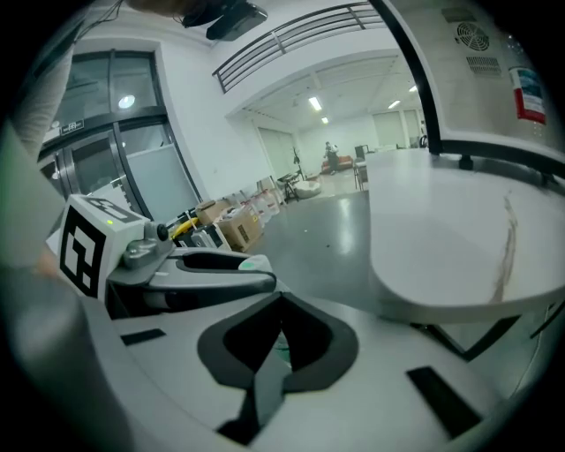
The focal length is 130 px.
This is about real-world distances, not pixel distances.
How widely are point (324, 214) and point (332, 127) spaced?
5961mm

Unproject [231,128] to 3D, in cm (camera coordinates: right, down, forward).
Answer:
(-119.0, -225.7, 251.5)

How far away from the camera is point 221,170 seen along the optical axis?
7.568 ft

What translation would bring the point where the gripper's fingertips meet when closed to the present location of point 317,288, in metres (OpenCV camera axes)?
(0.245, 0.381, 0.774)

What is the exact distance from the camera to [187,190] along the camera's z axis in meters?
2.02

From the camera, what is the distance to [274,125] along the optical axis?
427.2 cm

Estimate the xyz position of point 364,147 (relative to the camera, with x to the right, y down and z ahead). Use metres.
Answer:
(3.927, -3.882, 5.361)

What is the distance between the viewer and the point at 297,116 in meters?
4.21

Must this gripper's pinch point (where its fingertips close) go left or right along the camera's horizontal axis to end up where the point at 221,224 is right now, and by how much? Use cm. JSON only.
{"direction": "left", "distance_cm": 81.5}

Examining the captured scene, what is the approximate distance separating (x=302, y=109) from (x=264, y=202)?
153.20 inches

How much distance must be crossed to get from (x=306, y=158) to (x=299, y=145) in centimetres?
78.1

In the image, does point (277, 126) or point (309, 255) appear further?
point (277, 126)

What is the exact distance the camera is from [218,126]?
219.6cm

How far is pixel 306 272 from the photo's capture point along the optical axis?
1.05 m

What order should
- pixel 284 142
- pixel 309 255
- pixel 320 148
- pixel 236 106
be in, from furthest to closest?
pixel 320 148, pixel 284 142, pixel 236 106, pixel 309 255

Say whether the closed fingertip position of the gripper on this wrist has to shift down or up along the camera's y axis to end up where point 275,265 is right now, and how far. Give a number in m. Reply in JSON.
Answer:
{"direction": "down", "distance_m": 0.321}

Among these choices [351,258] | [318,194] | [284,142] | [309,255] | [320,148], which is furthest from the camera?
[320,148]

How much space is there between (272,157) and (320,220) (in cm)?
344.1

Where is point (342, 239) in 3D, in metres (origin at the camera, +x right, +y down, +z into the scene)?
(0.595, 0.127, 1.270)

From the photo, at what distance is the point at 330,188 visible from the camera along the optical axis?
397.5 cm

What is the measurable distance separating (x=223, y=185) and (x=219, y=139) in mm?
1006

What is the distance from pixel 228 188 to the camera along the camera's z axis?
2.46 meters

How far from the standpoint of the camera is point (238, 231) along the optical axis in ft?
5.41

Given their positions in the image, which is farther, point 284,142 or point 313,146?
point 313,146

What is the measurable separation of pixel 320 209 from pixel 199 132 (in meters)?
2.57

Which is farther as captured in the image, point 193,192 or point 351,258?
point 193,192

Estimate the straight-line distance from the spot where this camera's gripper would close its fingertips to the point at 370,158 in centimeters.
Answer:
48.2
